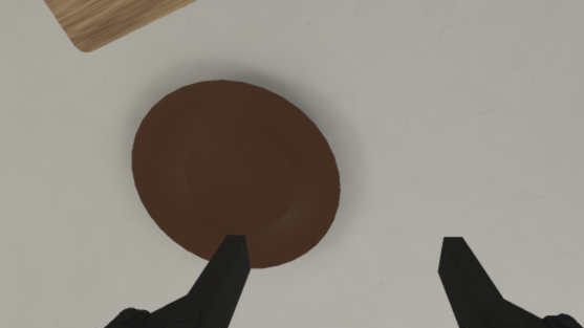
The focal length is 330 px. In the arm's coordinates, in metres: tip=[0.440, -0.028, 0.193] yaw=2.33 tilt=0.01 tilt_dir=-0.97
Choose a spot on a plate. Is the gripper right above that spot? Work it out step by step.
Plate: at (236, 172)
Going straight down, the gripper lands at: (345, 147)
Error right in the image ≈ -0.084 m
Error up in the image ≈ -0.018 m
Image right, in the arm's axes = (cos(yaw), sin(yaw)) = (cos(2.33), sin(2.33)) = (-0.688, 0.725)
Image up, in the arm's axes = (-sin(yaw), cos(yaw)) = (-0.725, -0.688)
Move = error right × image right + error up × image up = -0.084 × (-0.688, 0.725) + (-0.018) × (-0.725, -0.688) = (0.071, -0.049) m
Goal = tip + move = (0.440, -0.028) + (0.071, -0.049) = (0.511, -0.077) m
Distance to move = √(0.071² + (-0.049)²) = 0.086 m
Lined up (within 0.02 m)? 0.086 ≥ 0.02, so no
